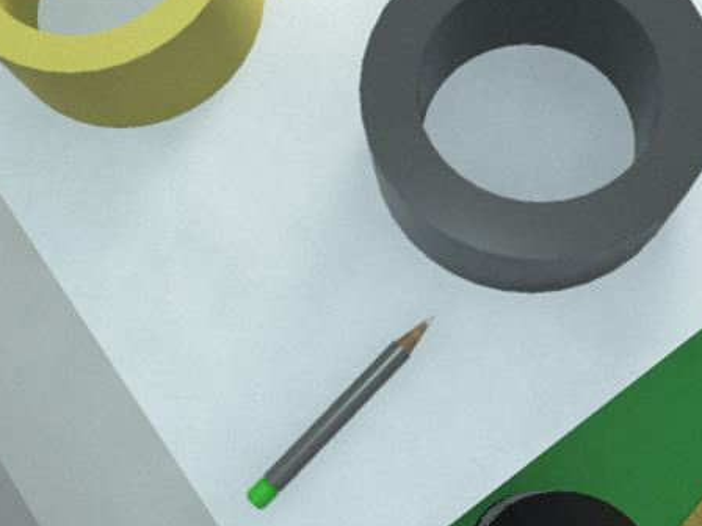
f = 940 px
> nearer the camera? the spot at (201, 518) or the pen at (336, 417)
pen at (336, 417)
> Given 20 inches, is the spot at (206, 357) nearer the camera than that?
Yes.
> What's the depth to the spot at (442, 257), in inches? Number only.
12.3
> Depth reading at the spot at (464, 271), in inches? Number only.
12.4
> Tell me if the spot at (144, 246) is nearer to the camera than 10 inches.
No.
> What's the 3D distance the pen at (336, 417) to the spot at (442, 257), in inches? Number only.
2.5
